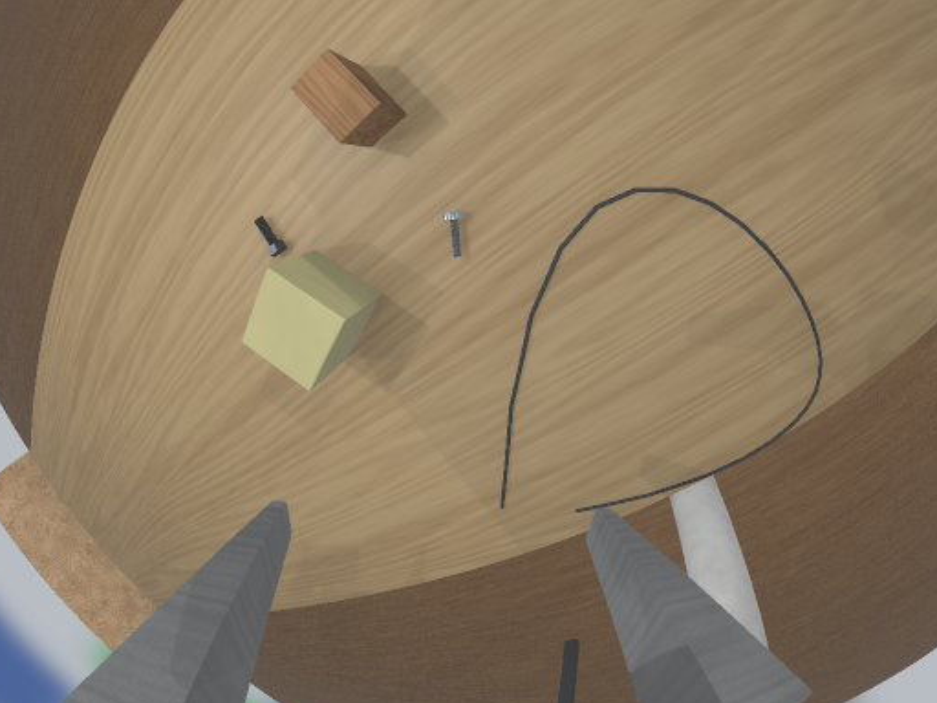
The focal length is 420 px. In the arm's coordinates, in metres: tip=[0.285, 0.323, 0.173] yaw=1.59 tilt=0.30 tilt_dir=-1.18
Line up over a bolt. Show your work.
Bolt: at (454, 231)
Going straight down, the gripper lands at: (508, 328)
Error right in the image ≈ -0.036 m
Error up in the image ≈ 0.058 m
Image right, in the arm's axes = (cos(yaw), sin(yaw)) = (cos(1.59), sin(1.59)) = (-0.019, 1.000)
Image up, in the arm's axes = (-sin(yaw), cos(yaw)) = (-1.000, -0.019)
Move = error right × image right + error up × image up = -0.036 × (-0.019, 1.000) + 0.058 × (-1.000, -0.019) = (-0.057, -0.037) m
Goal = tip + move = (0.285, 0.323) + (-0.057, -0.037) = (0.228, 0.286) m
Distance to move = √((-0.057)² + (-0.037)²) = 0.068 m
Lined up before moving (within 0.02 m)? 0.068 ≥ 0.02, so no
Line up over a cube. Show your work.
Cube: at (308, 317)
Going straight down, the gripper lands at: (508, 328)
Error right in the image ≈ -0.107 m
Error up in the image ≈ 0.011 m
Image right, in the arm's axes = (cos(yaw), sin(yaw)) = (cos(1.59), sin(1.59)) = (-0.019, 1.000)
Image up, in the arm's axes = (-sin(yaw), cos(yaw)) = (-1.000, -0.019)
Move = error right × image right + error up × image up = -0.107 × (-0.019, 1.000) + 0.011 × (-1.000, -0.019) = (-0.009, -0.107) m
Goal = tip + move = (0.285, 0.323) + (-0.009, -0.107) = (0.276, 0.216) m
Distance to move = √((-0.009)² + (-0.107)²) = 0.107 m
Lined up before moving (within 0.02 m)? 0.107 ≥ 0.02, so no
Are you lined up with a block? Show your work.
Block: at (346, 99)
Going straight down, the gripper lands at: (508, 328)
Error right in the image ≈ -0.090 m
Error up in the image ≈ 0.131 m
Image right, in the arm's axes = (cos(yaw), sin(yaw)) = (cos(1.59), sin(1.59)) = (-0.019, 1.000)
Image up, in the arm's axes = (-sin(yaw), cos(yaw)) = (-1.000, -0.019)
Move = error right × image right + error up × image up = -0.090 × (-0.019, 1.000) + 0.131 × (-1.000, -0.019) = (-0.129, -0.092) m
Goal = tip + move = (0.285, 0.323) + (-0.129, -0.092) = (0.156, 0.231) m
Distance to move = √((-0.129)² + (-0.092)²) = 0.158 m
Lined up (within 0.02 m)? 0.158 ≥ 0.02, so no
